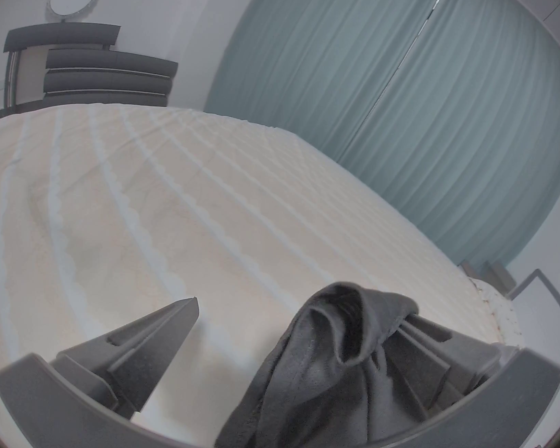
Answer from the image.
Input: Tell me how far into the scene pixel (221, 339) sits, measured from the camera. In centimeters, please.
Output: 12.2 cm.
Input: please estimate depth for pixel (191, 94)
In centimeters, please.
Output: Looks like 150.9 cm.
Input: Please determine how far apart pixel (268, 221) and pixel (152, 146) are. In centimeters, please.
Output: Best guess: 24.5 cm.
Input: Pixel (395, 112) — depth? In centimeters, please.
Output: It's roughly 95.6 cm from the lens.
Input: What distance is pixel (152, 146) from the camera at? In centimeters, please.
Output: Around 25.3 cm.
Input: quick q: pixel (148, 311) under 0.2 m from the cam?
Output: Yes.
